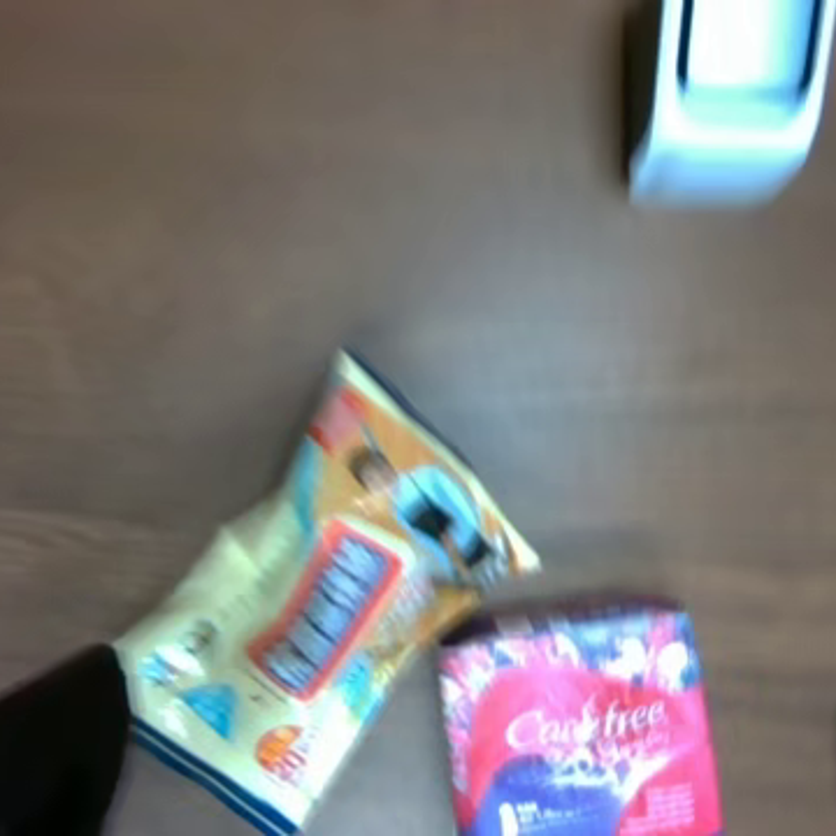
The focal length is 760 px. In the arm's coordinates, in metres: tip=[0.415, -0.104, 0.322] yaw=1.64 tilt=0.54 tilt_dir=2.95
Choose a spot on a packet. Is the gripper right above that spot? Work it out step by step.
Packet: at (349, 570)
Where the gripper would land: (383, 525)
Offset right in the image ≈ -0.016 m
Offset up in the image ≈ -0.022 m
Image right, in the arm's axes = (cos(yaw), sin(yaw)) = (cos(1.64), sin(1.64)) = (-0.069, 0.998)
Image up, in the arm's axes = (-sin(yaw), cos(yaw)) = (-0.998, -0.069)
Move = offset right × image right + offset up × image up = -0.016 × (-0.069, 0.998) + (-0.022) × (-0.998, -0.069) = (0.023, -0.014) m
Goal = tip + move = (0.415, -0.104) + (0.023, -0.014) = (0.438, -0.118) m
Distance to move = √(0.023² + (-0.014)²) = 0.027 m
Lined up (within 0.02 m)? 0.027 ≥ 0.02, so no
